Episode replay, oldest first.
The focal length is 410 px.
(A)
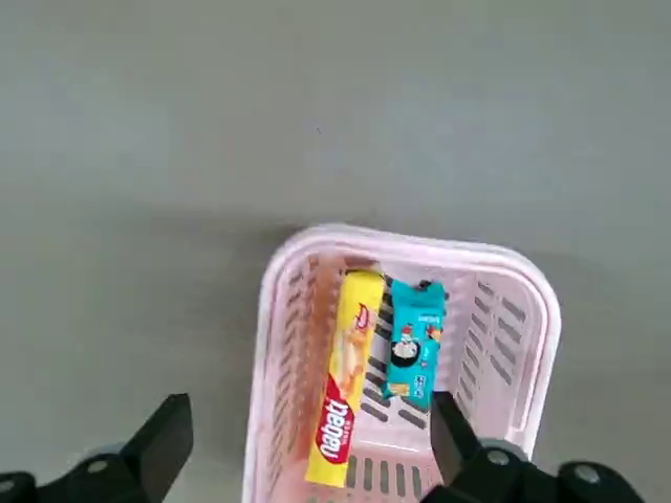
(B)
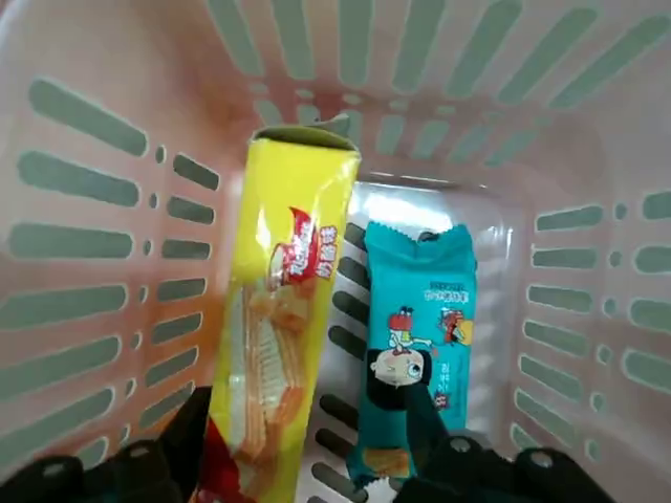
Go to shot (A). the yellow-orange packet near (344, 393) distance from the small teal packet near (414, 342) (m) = 0.090
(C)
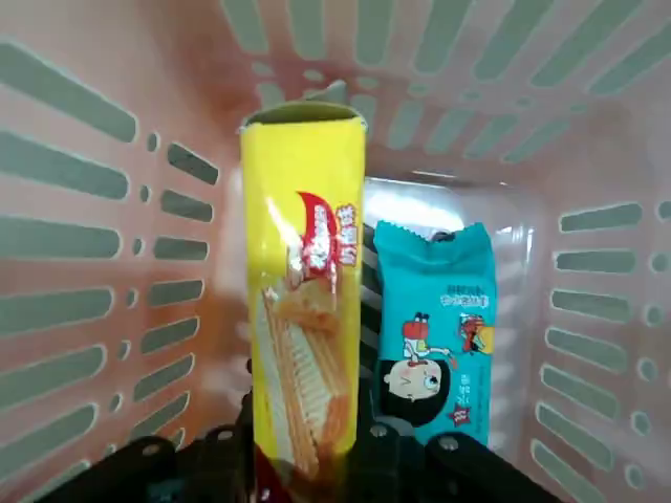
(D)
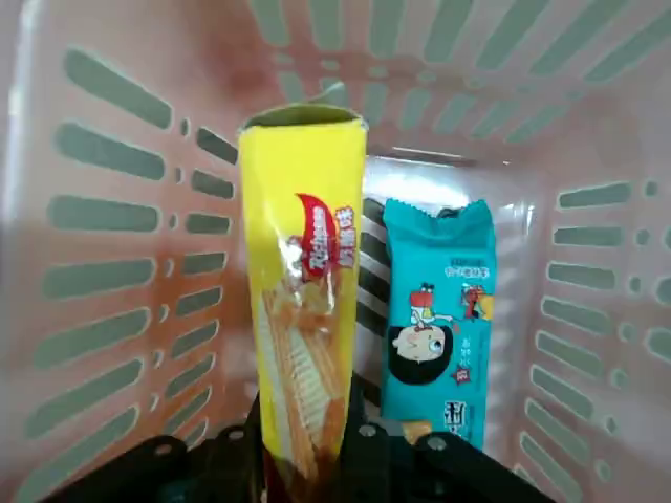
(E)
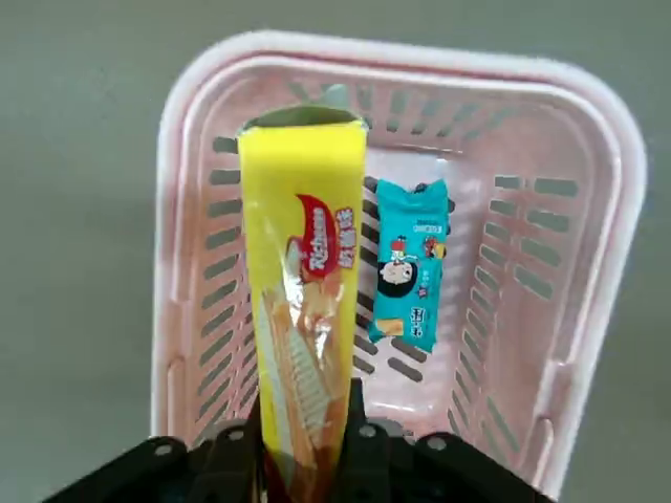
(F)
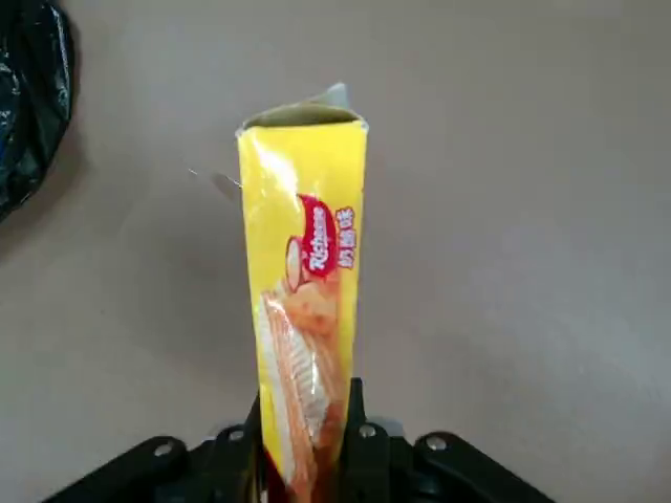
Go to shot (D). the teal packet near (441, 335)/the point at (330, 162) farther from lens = teal packet near (441, 335)
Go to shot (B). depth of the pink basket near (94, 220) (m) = 0.114
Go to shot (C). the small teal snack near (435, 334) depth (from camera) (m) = 0.162
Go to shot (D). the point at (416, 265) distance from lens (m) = 0.179
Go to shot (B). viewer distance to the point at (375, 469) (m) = 0.175
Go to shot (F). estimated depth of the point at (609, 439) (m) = 0.412
